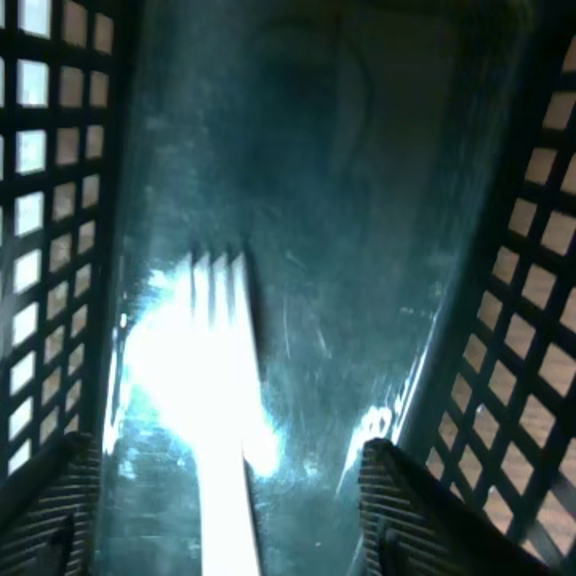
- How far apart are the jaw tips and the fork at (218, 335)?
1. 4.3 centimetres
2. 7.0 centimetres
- 2.
